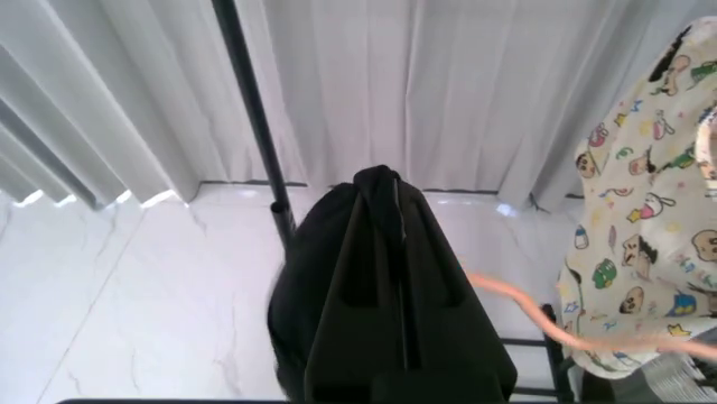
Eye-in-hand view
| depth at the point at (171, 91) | 1.25 meters |
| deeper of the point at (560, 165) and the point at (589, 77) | The point at (560, 165) |
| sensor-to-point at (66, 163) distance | 1.37 meters |
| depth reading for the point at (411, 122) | 1.33 meters |
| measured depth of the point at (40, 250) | 1.43 meters |
